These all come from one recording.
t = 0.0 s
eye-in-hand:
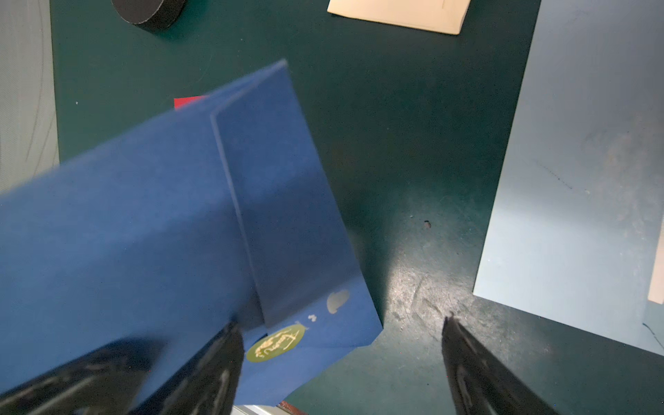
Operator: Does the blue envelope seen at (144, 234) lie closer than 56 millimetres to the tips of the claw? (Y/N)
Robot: N
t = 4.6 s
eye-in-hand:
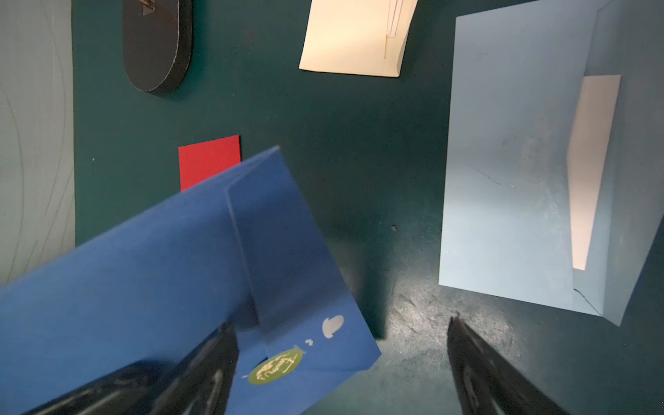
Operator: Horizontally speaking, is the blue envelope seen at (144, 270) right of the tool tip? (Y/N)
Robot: N
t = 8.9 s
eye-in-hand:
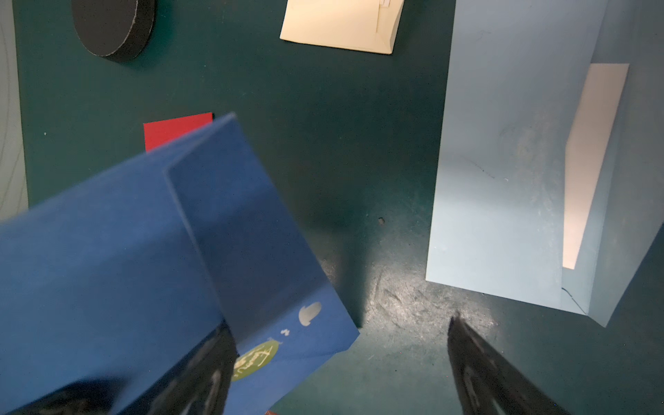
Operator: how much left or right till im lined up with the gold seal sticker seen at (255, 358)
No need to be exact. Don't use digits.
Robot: Forty-three millimetres to the left
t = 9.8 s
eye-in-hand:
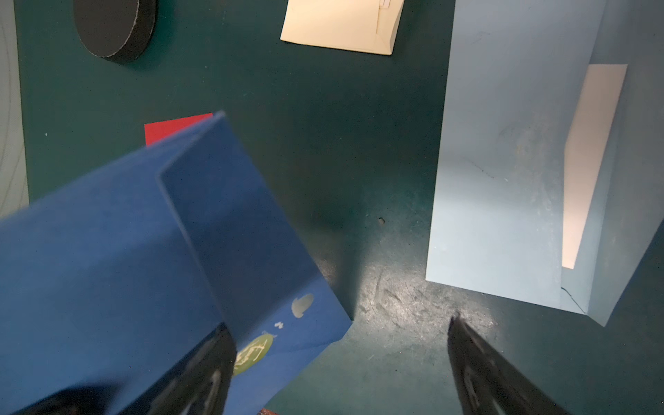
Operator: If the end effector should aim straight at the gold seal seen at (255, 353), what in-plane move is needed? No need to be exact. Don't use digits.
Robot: Forty-three millimetres to the left, thirty-one millimetres down
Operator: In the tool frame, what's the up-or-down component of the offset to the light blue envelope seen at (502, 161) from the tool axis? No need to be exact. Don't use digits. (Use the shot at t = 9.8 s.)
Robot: Thirty-five millimetres up
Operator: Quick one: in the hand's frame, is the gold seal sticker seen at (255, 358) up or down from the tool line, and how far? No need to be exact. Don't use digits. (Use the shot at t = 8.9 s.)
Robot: Thirty-four millimetres down
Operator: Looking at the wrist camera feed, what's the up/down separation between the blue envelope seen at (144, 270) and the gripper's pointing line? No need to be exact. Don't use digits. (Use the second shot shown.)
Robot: Thirty-six millimetres up
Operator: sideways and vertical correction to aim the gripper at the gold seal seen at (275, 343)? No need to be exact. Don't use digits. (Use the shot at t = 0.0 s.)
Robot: Thirty-four millimetres to the left, thirty millimetres down
